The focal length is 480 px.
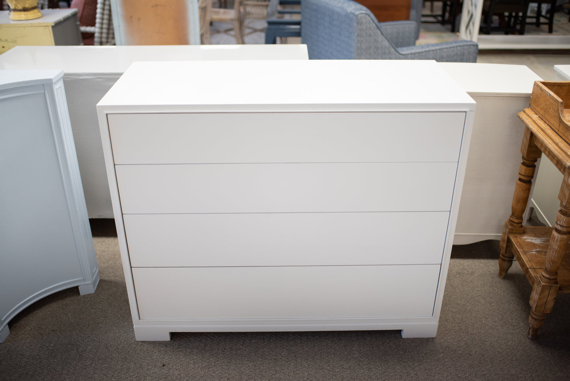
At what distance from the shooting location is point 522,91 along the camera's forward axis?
2125 millimetres

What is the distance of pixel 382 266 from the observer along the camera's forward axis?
73.2 inches

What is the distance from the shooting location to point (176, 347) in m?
2.00

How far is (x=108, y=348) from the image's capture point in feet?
6.53

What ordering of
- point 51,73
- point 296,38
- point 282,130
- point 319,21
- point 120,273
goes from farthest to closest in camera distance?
point 296,38 → point 319,21 → point 120,273 → point 51,73 → point 282,130

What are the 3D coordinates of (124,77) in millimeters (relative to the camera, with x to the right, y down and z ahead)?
(-614, -431, 1821)

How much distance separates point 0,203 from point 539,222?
2.73m

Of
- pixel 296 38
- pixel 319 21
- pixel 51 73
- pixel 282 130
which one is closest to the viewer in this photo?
pixel 282 130

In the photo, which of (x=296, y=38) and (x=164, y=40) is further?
(x=296, y=38)

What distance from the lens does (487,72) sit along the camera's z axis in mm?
2393

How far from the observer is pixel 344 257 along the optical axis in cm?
184

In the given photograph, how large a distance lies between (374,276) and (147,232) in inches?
35.0

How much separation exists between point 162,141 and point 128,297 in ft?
2.57

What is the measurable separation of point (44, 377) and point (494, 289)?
202 centimetres

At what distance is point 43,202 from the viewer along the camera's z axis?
6.58ft

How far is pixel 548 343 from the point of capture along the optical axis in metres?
2.00

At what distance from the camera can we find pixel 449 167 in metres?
1.67

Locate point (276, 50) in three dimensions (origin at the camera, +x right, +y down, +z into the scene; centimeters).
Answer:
(-5, -80, 271)

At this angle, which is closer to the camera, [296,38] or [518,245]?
[518,245]

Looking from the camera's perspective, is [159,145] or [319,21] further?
[319,21]

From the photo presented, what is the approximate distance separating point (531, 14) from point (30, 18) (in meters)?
6.38

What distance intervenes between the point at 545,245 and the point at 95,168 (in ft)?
7.38

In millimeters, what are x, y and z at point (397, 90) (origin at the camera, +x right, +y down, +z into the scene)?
(395, -353, 1681)
